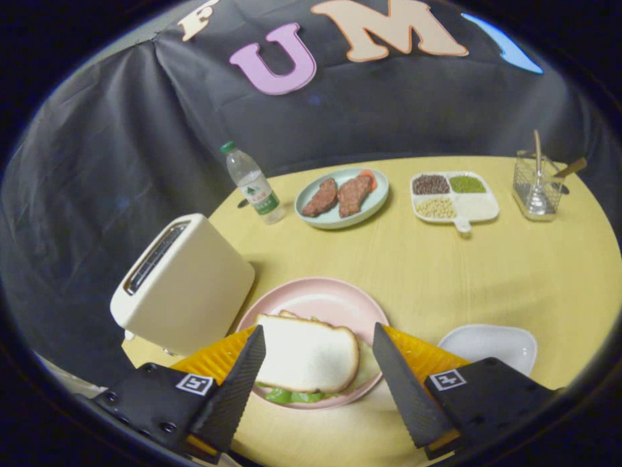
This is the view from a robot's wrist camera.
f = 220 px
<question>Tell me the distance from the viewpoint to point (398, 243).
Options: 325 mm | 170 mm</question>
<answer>325 mm</answer>
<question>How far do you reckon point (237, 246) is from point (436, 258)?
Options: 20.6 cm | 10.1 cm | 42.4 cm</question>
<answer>42.4 cm</answer>
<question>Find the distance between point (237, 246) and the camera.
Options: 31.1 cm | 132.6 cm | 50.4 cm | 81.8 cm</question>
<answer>50.4 cm</answer>
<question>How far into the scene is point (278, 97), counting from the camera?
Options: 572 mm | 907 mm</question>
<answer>572 mm</answer>
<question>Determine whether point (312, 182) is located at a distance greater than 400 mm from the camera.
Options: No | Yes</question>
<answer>Yes</answer>
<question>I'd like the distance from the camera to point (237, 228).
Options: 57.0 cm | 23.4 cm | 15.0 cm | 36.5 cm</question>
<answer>57.0 cm</answer>
